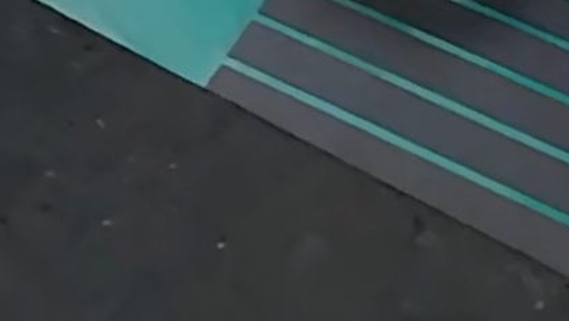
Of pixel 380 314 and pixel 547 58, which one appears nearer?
pixel 380 314

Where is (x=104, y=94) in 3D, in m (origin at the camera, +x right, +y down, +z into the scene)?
(-0.035, -0.013, 0.171)

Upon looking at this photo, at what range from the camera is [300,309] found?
15.0 centimetres

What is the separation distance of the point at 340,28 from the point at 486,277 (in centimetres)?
6.5

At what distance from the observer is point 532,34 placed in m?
0.177

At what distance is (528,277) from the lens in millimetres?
148

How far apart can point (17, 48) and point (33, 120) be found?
1.7cm

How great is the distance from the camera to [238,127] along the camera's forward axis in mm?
164

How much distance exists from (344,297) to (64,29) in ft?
0.260

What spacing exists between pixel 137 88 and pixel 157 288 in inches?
1.61

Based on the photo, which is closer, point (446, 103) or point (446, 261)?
point (446, 261)

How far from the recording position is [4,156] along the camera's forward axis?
0.166 m

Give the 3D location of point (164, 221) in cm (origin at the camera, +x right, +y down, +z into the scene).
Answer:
(-2.1, 1.1, 15.8)

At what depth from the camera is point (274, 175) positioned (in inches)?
6.30

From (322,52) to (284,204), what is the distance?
39mm

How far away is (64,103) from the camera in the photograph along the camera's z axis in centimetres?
17.0

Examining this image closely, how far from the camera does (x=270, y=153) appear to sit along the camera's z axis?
0.162m

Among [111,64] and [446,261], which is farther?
[111,64]

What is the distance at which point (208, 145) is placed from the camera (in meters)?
0.164

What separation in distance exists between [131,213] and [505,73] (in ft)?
0.265

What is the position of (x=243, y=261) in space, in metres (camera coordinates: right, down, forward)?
(-0.007, 0.018, 0.154)
